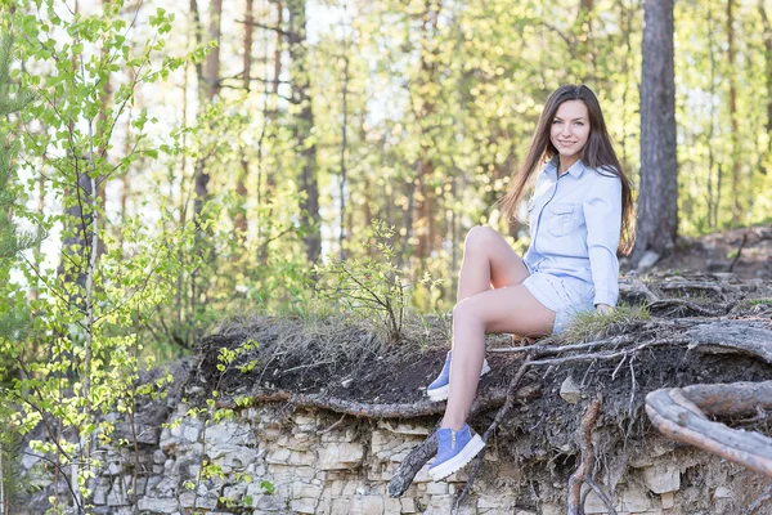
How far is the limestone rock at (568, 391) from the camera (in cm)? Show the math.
Opposite edges: (570, 376), (570, 403)
Physical span ≈ 12.3 cm
Span in the image = 403 - 376 = 27 px
Focal length ≈ 840 px
Depth = focal length * physical span / span in the image = 840 * 12.3 / 27 = 382.7 cm
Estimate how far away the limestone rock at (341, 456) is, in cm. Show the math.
Opposite edges: (318, 456), (364, 454)
Physical span ≈ 25.1 cm
Span in the image = sqrt((364 - 318)^2 + (456 - 454)^2) = 46 px
Depth = focal length * physical span / span in the image = 840 * 25.1 / 46 = 458.3 cm
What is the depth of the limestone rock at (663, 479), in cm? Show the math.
Opposite edges: (643, 479), (680, 479)
Physical span ≈ 16.4 cm
Span in the image = 680 - 643 = 37 px
Depth = focal length * physical span / span in the image = 840 * 16.4 / 37 = 372.3 cm
